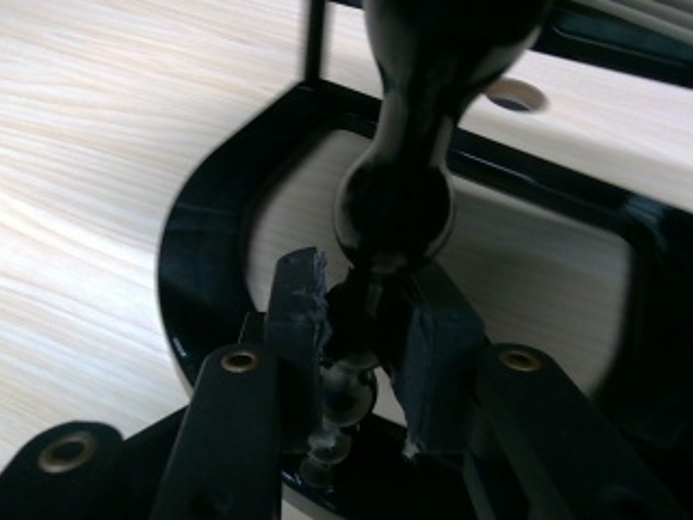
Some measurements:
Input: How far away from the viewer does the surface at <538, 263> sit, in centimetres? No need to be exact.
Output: 25 cm
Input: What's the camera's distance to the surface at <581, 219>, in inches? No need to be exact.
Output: 11 in
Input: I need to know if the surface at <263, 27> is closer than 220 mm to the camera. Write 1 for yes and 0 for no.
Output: 0
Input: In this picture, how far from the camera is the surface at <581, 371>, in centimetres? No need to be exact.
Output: 22 cm
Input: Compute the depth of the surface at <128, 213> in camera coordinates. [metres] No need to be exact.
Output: 0.24 m
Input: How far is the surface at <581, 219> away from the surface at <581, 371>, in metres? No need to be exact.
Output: 0.10 m
